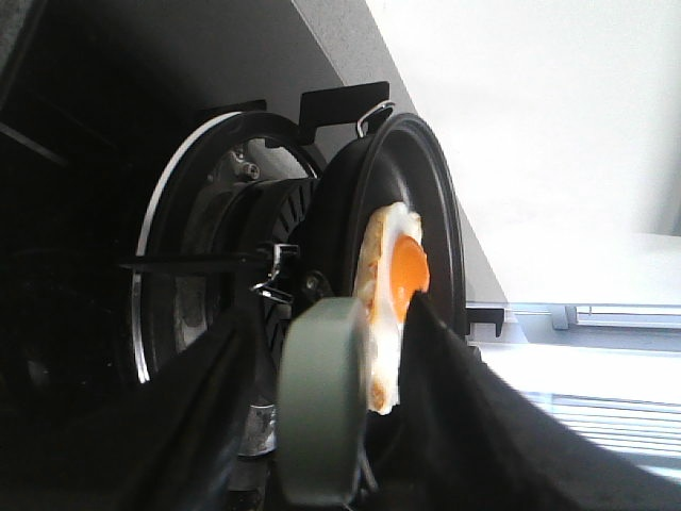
Query: depth from camera for the spot at pixel (443, 52)
Report lengths in centimetres.
Result: From the viewpoint of this photo, the spot at pixel (443, 52) is 47.8 cm away.
Query: Checking: how far is the spot at pixel (79, 196) from my camera right now (centimetres)?
Result: The spot at pixel (79, 196) has a depth from the camera of 18.2 cm.
Query: Camera distance of the pan seen at (426, 213) (centimetres)?
Result: The pan seen at (426, 213) sits 29.5 cm from the camera.
Query: Would you say the fried egg seen at (393, 293) lies more than 44 cm from where the camera is? Yes or no?
Result: no
Query: how much deeper in the frame is the spot at pixel (179, 113) than the spot at pixel (78, 406)
Report lengths in centimetres.
Result: Depth-wise, the spot at pixel (179, 113) exceeds the spot at pixel (78, 406) by 5.4 cm.
Query: camera to the spot at pixel (343, 48) distance pls
Report lengths in centimetres.
Result: Along the camera's viewing axis, the spot at pixel (343, 48) is 40.5 cm out.
Query: How much distance separates the camera from the spot at pixel (387, 306) (centimetres)?
Result: Relative to the camera, the spot at pixel (387, 306) sits at a depth of 23.4 cm.
